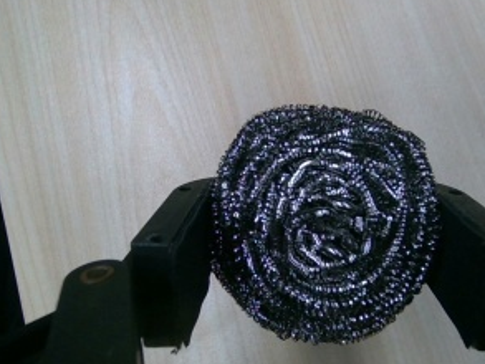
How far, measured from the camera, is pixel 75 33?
16.1 cm

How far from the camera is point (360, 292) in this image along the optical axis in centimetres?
6.4

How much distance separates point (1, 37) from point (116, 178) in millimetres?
83

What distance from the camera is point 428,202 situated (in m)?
0.064

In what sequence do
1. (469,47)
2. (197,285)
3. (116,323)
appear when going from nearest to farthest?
1. (116,323)
2. (197,285)
3. (469,47)

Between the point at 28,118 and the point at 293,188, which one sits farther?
the point at 28,118

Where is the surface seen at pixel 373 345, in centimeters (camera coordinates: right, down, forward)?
(5.0, 6.2, 13.3)

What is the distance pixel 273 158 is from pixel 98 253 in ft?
0.365

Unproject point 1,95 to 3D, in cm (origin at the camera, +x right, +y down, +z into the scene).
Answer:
(-10.3, -3.7, 16.4)

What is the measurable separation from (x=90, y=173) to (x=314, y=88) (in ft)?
0.322

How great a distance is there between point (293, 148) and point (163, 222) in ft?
0.100

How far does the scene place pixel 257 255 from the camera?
0.068 m

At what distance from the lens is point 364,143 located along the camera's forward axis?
64 mm

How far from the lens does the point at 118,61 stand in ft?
0.516

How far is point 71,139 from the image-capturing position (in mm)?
158

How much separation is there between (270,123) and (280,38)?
90mm

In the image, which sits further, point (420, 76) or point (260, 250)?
point (420, 76)

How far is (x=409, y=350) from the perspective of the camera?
0.428 ft

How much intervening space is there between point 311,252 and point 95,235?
11.5cm

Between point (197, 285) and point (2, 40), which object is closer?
point (197, 285)

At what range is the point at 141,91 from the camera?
0.155m

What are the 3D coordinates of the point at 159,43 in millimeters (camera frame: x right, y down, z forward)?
(-34, -58, 155)

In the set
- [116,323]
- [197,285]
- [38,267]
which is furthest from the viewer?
[38,267]
